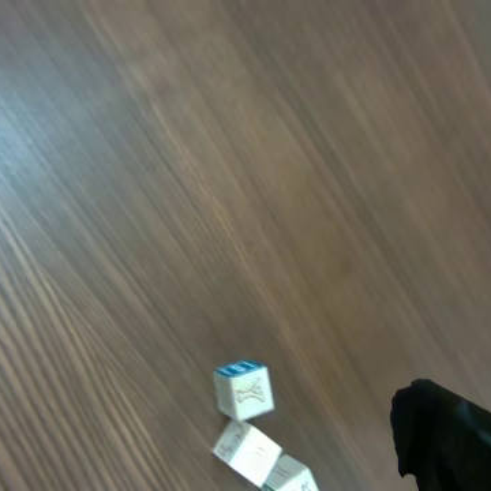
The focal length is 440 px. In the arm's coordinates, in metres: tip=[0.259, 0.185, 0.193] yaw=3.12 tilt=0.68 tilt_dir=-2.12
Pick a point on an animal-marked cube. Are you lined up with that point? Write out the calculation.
Animal-marked cube: at (243, 393)
Going straight down, the gripper lands at: (68, 331)
Gap right in the picture ≈ 0.114 m
Gap up in the picture ≈ -0.042 m
Picture right, in the arm's axes = (cos(yaw), sin(yaw)) = (cos(3.12), sin(3.12)) = (-1.000, 0.022)
Picture up, in the arm's axes = (-sin(yaw), cos(yaw)) = (-0.022, -1.000)
Move = gap right * picture right + gap up * picture up = 0.114 * (-1.000, 0.022) + (-0.042) * (-0.022, -1.000) = (-0.113, 0.045) m
Target = tip + move = (0.259, 0.185) + (-0.113, 0.045) = (0.146, 0.230) m
Distance to move = sqrt((-0.113)^2 + 0.045^2) = 0.122 m
Lined up (within 0.02 m)? 0.122 >= 0.02, so no
